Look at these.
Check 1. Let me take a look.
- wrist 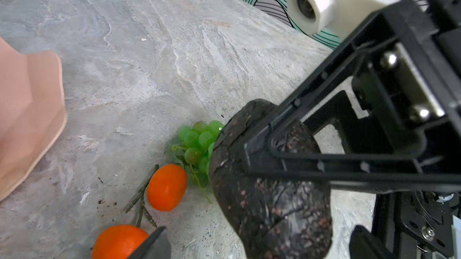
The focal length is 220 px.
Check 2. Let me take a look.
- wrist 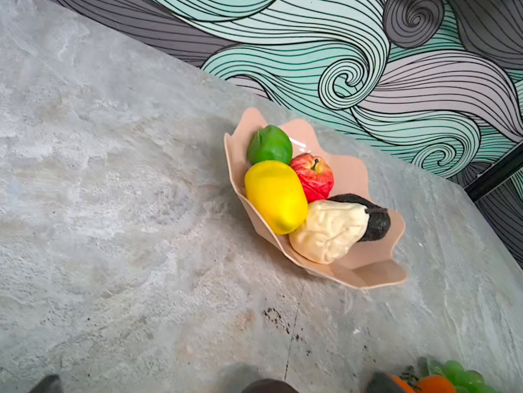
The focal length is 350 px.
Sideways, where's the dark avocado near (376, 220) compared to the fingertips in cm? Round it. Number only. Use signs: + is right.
+19
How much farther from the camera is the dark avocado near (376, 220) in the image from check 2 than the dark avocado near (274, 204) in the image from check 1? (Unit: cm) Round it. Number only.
31
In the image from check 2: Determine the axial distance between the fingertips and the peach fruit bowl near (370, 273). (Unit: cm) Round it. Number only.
24
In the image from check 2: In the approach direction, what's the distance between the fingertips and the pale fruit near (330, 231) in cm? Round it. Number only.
25
